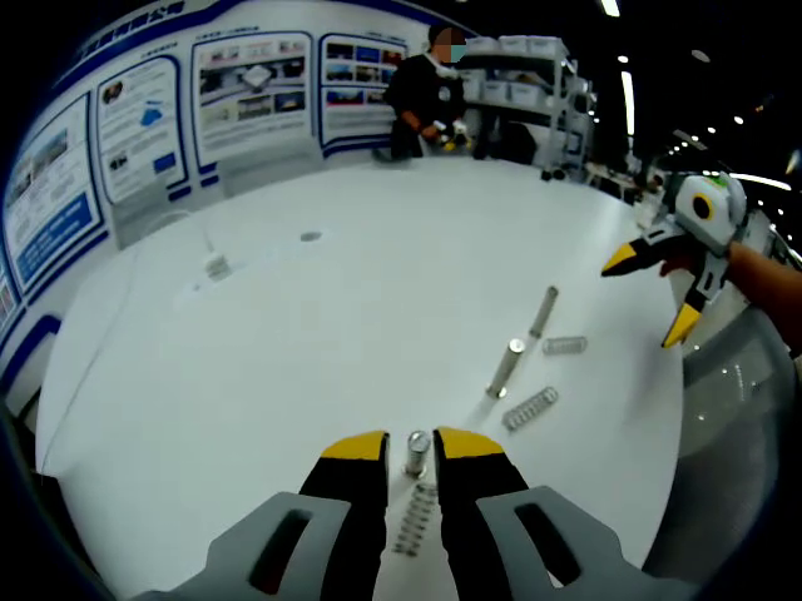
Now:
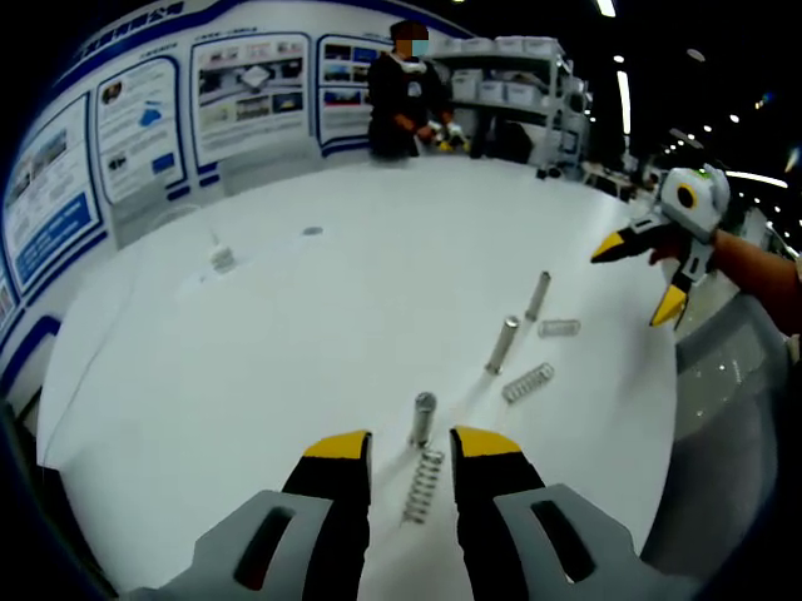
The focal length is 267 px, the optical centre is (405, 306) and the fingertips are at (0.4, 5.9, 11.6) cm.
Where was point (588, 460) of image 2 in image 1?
[592, 481]
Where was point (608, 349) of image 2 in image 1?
[615, 368]
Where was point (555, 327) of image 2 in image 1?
[561, 345]
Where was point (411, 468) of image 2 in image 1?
[406, 499]
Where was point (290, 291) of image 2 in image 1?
[285, 301]
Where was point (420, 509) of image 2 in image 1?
[413, 542]
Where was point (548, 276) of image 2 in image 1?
[555, 291]
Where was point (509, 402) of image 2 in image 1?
[510, 429]
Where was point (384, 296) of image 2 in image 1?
[382, 309]
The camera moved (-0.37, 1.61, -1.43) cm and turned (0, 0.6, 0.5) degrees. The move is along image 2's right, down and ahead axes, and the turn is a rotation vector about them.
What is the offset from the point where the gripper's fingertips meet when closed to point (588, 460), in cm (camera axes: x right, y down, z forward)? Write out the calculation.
In image 1: (592, 481)
Lens distortion: too large to triangulate
Estimated depth ≈ 14.4 cm
Right of the camera ≈ 14.2 cm
Down from the camera ≈ 11.9 cm
From the fingertips = (right, down, depth) − fingertips = (14.2, 11.9, 14.4) − (0.4, 5.9, 11.6) = (13.8, 6.0, 2.8) cm
Would the fingertips close on that exact spot? no
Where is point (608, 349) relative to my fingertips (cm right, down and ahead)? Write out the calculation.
In image 1: (615, 368)
Lens distortion: too large to triangulate
Estimated depth ≈ 23.3 cm
Right of the camera ≈ 22.9 cm
Down from the camera ≈ 4.9 cm
From the fingertips = (right, down, depth) − fingertips = (22.9, 4.9, 23.3) − (0.4, 5.9, 11.6) = (22.5, -1.0, 11.7) cm
Would the fingertips close on that exact spot? no
